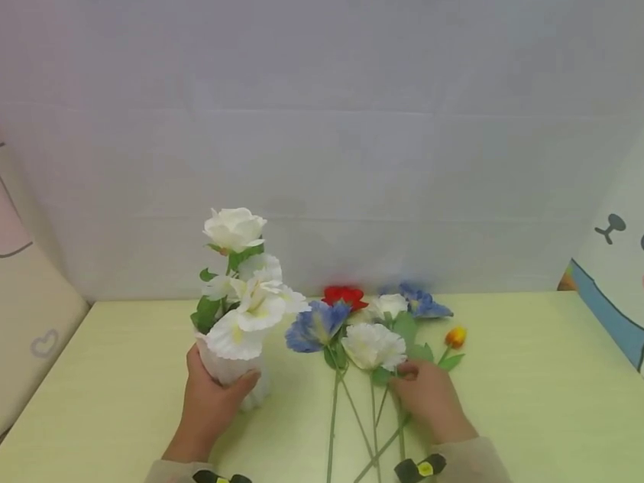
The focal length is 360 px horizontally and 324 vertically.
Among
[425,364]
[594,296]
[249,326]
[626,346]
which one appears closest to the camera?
[249,326]

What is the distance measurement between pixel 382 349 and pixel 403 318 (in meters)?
0.079

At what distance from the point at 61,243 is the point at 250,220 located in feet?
1.524

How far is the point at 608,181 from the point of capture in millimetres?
576

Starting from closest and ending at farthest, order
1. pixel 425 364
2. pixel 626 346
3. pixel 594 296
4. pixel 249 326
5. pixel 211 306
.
pixel 249 326 → pixel 211 306 → pixel 425 364 → pixel 626 346 → pixel 594 296

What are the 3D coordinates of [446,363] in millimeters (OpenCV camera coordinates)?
(210, 229, 601)

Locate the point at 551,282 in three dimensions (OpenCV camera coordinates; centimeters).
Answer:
(46.8, 9.2, 72.2)

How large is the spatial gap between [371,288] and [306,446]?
1.040 feet

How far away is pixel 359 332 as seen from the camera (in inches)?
23.56

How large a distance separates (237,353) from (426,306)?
0.379 metres

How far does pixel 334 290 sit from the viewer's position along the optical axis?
690 millimetres

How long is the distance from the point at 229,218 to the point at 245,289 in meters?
0.089

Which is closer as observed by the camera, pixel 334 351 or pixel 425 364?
pixel 425 364

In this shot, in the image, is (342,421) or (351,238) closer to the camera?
(342,421)

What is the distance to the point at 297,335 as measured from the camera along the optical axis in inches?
26.06

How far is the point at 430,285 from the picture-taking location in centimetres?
70.8

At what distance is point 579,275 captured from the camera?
0.704m

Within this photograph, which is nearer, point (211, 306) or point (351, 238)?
point (211, 306)

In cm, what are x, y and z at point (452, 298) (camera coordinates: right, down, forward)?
(26.2, 12.8, 71.5)

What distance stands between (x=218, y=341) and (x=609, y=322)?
0.686 m

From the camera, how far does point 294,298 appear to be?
468mm

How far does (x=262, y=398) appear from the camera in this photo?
0.568 meters

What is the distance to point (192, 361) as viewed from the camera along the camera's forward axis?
0.495 m
